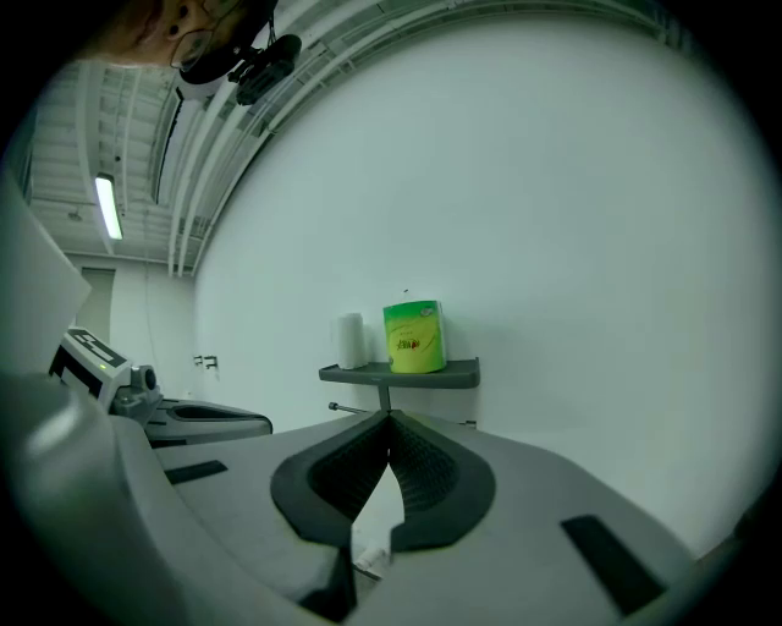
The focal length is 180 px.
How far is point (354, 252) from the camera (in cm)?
42.2
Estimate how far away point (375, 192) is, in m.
0.397
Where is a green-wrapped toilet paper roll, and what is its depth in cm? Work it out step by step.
Location: (413, 324)
Edge pixels: (411, 303), (417, 372)
Size in the image = sqrt((417 - 411)^2 + (372 - 303)^2) = 69 px
Actual size: about 9.8 cm
Depth = focal length * actual size / size in the image = 180 * 9.8 / 69 = 25.6 cm
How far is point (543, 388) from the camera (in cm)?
23.1
